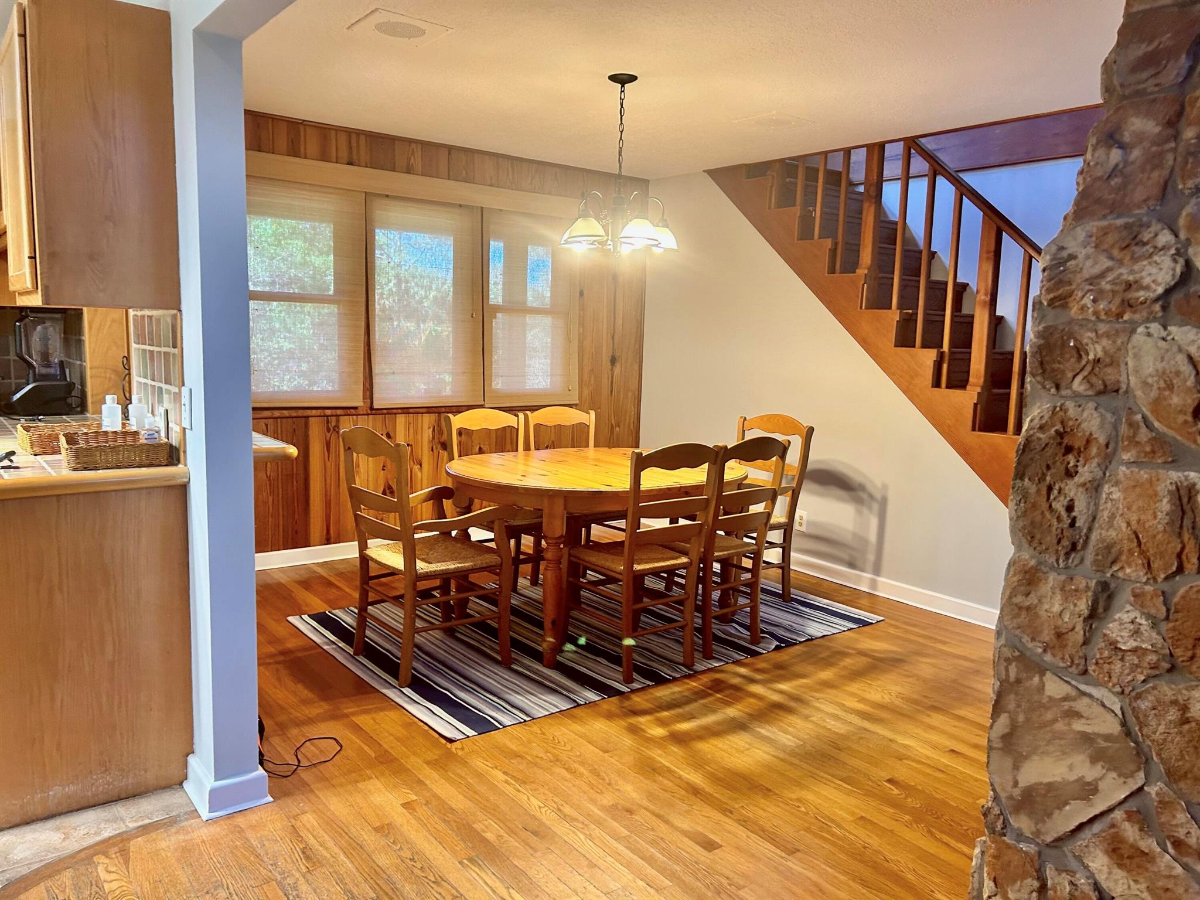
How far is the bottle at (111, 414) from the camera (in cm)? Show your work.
Edge pixels: (111, 394), (111, 430)
True size ≈ 11.3 cm
Size in the image = 430 - 394 = 36 px
Focal length ≈ 900 px
Depth = focal length * true size / size in the image = 900 * 11.3 / 36 = 282.5 cm
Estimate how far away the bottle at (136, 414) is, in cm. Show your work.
Edge pixels: (137, 394), (137, 429)
True size ≈ 11.0 cm
Size in the image = 429 - 394 = 35 px
Depth = focal length * true size / size in the image = 900 * 11.0 / 35 = 282.9 cm
